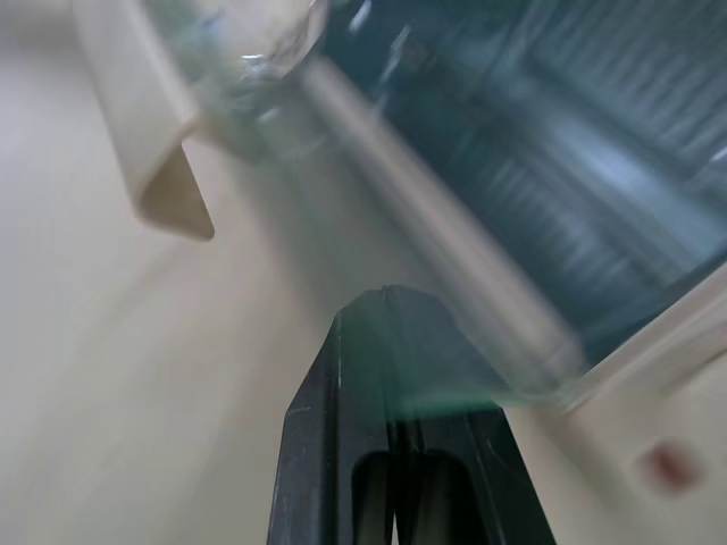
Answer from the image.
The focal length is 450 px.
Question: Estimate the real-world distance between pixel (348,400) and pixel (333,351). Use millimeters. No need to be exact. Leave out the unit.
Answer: 13

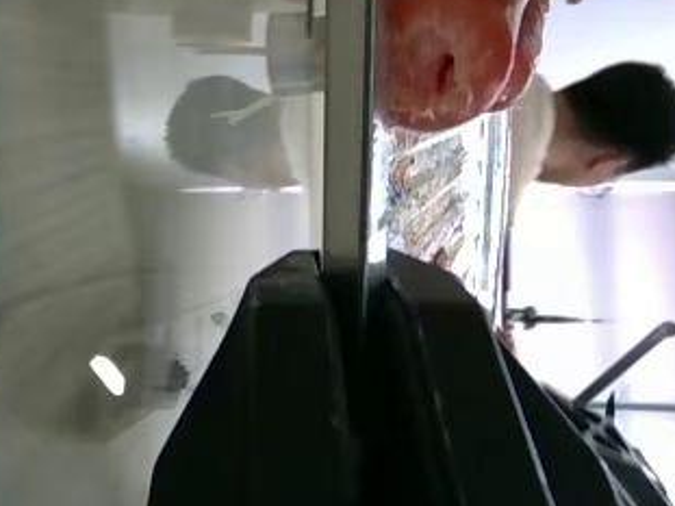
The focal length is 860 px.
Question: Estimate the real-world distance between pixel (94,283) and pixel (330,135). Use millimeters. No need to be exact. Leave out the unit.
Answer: 118

